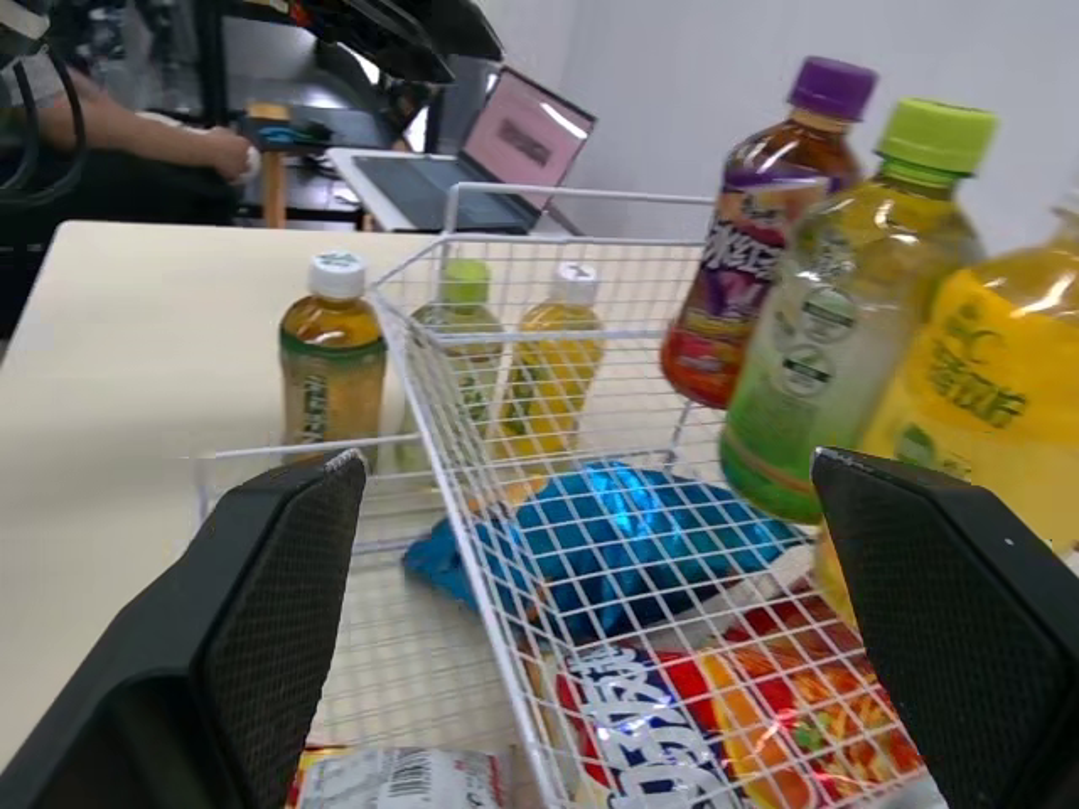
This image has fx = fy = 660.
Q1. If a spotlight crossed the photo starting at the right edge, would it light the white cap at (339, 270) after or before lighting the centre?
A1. after

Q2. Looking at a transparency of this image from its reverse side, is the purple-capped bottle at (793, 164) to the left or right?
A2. left

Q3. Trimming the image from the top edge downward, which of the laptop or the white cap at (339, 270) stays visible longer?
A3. the white cap

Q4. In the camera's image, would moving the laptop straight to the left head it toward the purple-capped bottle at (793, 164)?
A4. no

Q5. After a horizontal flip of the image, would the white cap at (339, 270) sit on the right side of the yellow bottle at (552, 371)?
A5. yes

